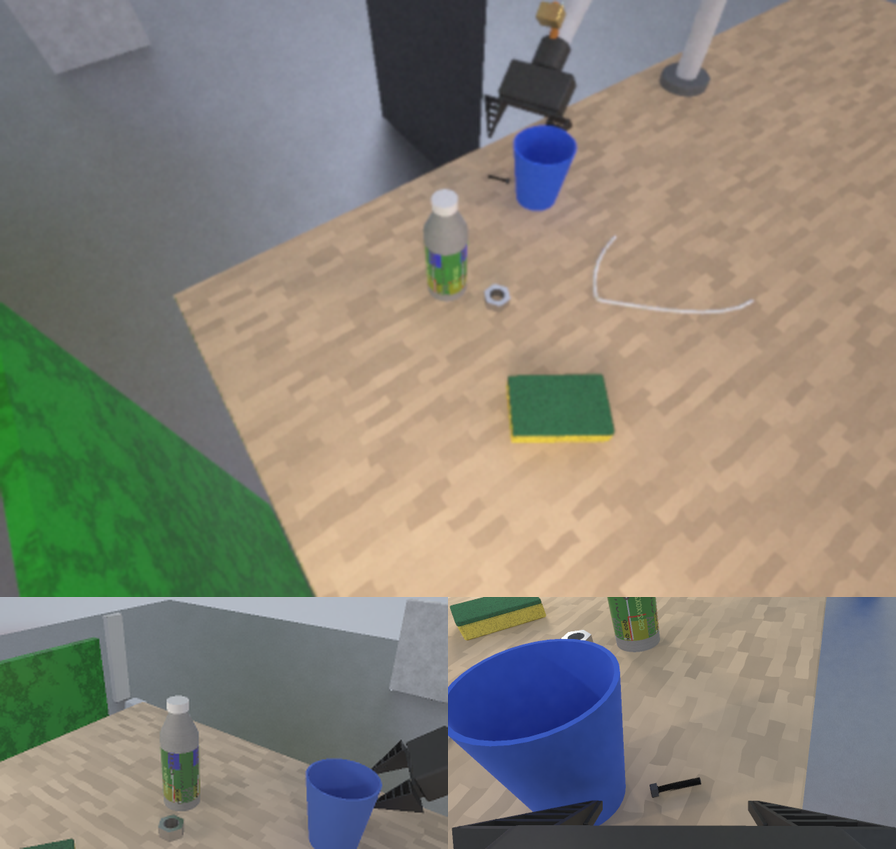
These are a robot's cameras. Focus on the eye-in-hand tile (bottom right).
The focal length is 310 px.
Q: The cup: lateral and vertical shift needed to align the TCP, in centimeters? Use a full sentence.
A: The lateral and vertical move bringing the gripper in line with the cup is 9.3 cm left and 5.1 cm up.
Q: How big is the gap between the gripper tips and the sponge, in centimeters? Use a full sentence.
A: Distance from the claw tips to the sponge is estimated at 40.2 cm.
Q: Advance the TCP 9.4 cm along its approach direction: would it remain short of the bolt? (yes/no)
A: No.
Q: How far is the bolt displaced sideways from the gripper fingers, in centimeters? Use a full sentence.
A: Measured left/right from the fingertips, the bolt sits 0.1 cm left.
